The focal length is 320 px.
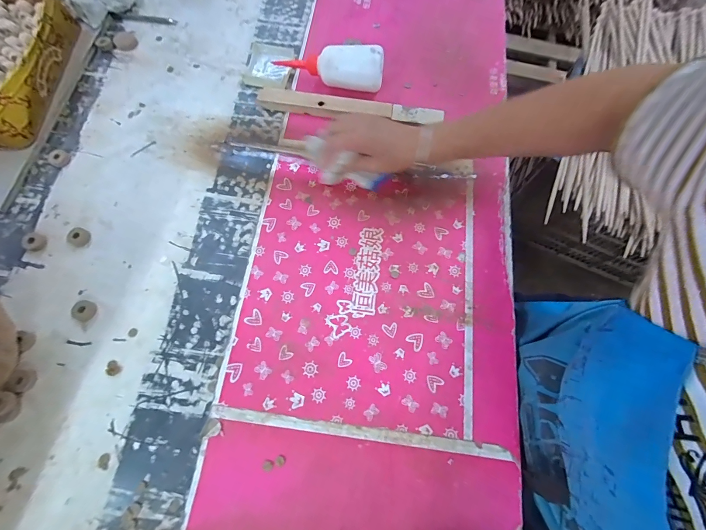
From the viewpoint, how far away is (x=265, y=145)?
0.493m

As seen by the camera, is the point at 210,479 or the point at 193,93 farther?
the point at 193,93

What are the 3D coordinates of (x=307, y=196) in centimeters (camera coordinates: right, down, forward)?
(-6.6, -10.1, 46.5)

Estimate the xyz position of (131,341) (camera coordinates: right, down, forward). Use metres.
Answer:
(-0.274, 0.095, 0.394)

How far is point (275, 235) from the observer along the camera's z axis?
44.5 centimetres

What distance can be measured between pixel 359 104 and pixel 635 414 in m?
0.487

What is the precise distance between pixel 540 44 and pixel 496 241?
1.297 metres

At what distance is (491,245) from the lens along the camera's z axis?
44.3cm

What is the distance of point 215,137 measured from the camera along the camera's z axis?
1.624ft

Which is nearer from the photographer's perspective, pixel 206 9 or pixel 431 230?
pixel 431 230

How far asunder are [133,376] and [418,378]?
34.3 centimetres

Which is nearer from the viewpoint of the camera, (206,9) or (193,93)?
(193,93)

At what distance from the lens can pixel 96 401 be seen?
370 millimetres

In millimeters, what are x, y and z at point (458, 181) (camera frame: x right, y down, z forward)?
(158, -125, 476)

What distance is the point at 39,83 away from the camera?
0.468 meters

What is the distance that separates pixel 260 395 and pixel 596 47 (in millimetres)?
1192

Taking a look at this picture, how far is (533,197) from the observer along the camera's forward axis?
36.73 inches

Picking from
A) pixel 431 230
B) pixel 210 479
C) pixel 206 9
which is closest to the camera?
pixel 210 479

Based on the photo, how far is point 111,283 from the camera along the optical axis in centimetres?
41.9

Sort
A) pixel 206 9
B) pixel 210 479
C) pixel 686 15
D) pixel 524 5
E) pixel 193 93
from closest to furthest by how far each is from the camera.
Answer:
pixel 210 479, pixel 193 93, pixel 206 9, pixel 686 15, pixel 524 5

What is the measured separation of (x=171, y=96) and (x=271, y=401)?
1.642ft

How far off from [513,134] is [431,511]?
0.427 meters

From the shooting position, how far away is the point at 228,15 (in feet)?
1.893
